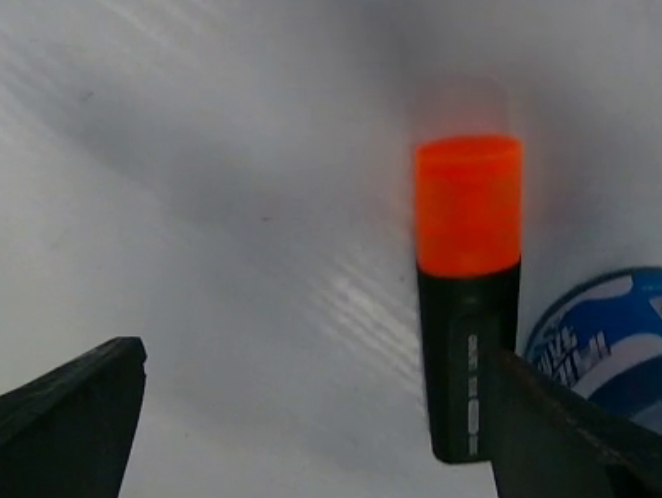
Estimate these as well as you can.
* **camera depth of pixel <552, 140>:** 0.175 metres
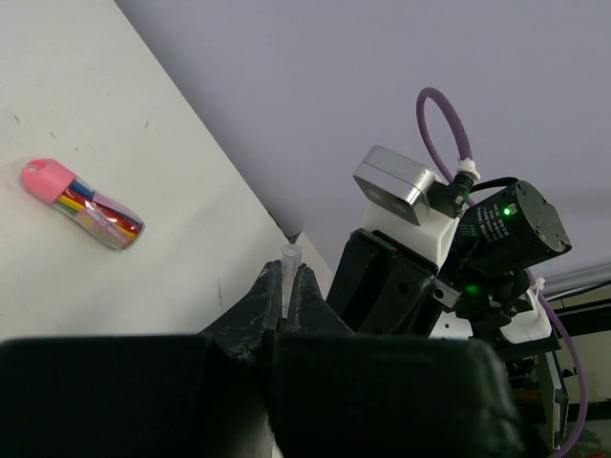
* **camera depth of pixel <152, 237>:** 0.513 metres
